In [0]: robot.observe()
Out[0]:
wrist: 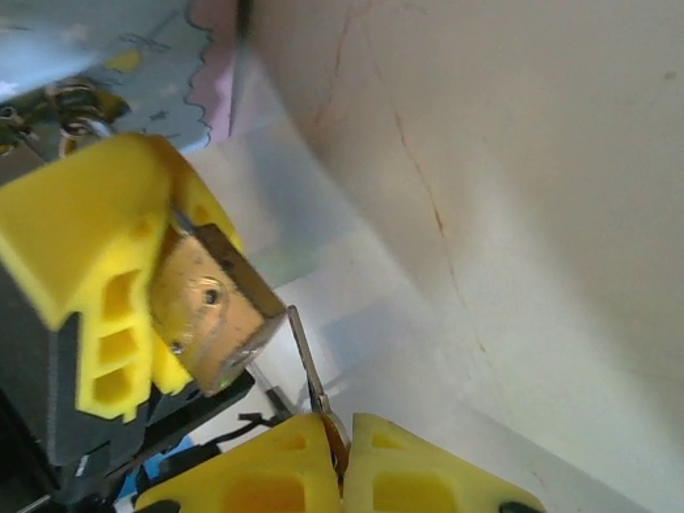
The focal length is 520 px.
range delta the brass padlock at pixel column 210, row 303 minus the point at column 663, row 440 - 5cm
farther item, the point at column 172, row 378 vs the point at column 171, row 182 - the point at column 172, row 378
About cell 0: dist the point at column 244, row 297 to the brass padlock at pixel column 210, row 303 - 1cm
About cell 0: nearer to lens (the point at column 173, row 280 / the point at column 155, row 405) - the point at column 173, row 280
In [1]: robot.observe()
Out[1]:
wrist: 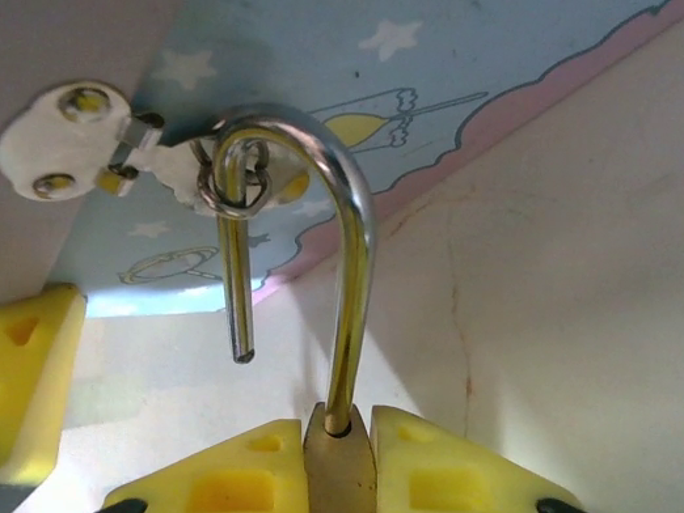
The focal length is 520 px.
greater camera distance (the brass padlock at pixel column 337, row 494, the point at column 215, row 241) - the point at column 215, row 241
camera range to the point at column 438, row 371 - 10cm
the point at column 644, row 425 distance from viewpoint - 7cm
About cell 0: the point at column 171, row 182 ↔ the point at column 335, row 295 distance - 7cm
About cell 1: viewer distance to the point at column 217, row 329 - 17cm
